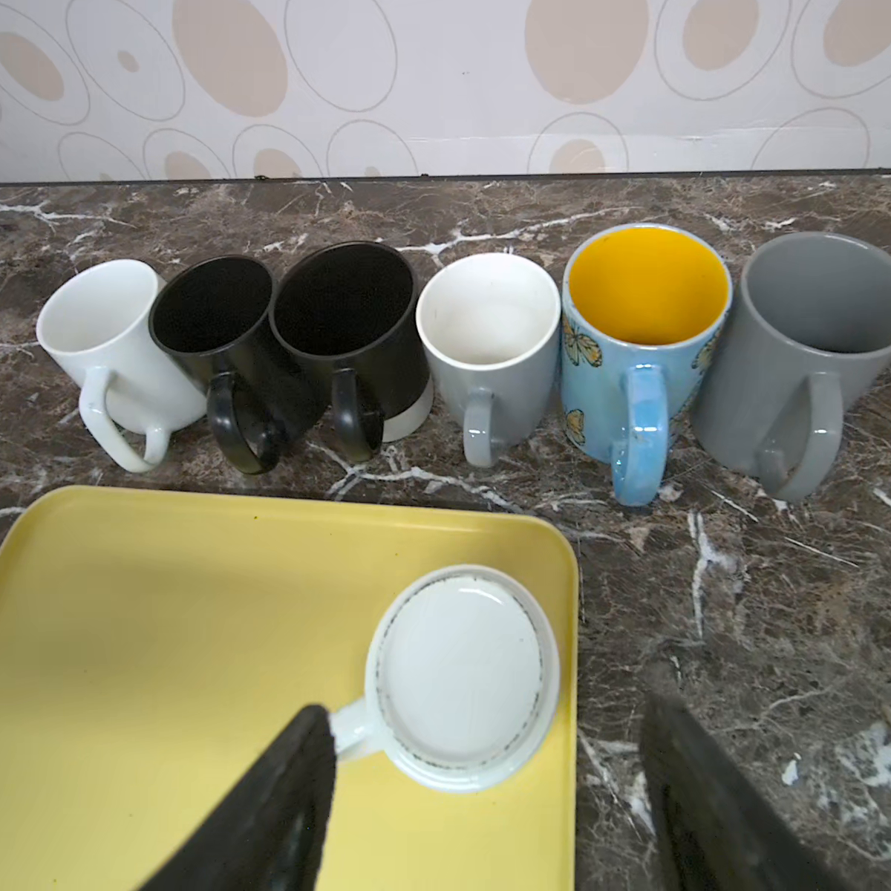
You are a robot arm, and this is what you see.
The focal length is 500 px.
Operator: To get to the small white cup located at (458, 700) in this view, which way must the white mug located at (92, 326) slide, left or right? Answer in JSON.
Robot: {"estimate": "right"}
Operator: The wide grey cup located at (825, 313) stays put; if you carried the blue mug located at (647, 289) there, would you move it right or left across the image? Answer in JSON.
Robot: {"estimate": "right"}
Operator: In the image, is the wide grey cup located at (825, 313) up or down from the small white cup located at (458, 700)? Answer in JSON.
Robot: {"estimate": "up"}
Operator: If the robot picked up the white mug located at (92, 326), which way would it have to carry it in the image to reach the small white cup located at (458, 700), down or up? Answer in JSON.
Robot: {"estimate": "down"}
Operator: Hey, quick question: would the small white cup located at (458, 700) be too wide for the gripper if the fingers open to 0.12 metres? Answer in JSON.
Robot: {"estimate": false}
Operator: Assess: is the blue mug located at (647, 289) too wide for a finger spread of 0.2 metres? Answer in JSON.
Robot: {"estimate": false}
